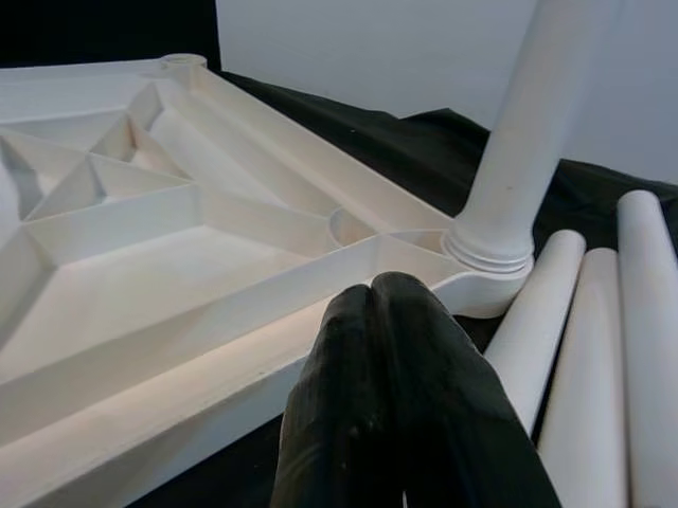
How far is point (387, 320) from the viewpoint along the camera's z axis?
73 mm

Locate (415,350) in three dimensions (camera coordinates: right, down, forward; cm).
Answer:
(1.2, 1.6, 6.6)

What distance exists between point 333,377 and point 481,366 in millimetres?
23

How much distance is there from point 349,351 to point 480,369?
0.066ft

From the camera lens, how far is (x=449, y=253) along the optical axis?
0.199m

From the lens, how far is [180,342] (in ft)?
0.507

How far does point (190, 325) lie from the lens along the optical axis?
6.13 inches

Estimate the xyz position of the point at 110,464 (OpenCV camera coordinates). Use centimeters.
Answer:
(-6.0, 5.6, 11.1)

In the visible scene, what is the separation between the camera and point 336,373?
0.065 m

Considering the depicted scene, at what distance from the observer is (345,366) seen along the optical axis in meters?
0.066

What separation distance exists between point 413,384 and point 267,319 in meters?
0.117

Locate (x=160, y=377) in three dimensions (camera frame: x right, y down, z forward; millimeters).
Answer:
(-64, 46, 151)

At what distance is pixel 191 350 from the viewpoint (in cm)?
15.7

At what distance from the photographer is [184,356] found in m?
0.156

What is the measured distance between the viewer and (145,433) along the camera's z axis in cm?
12.0
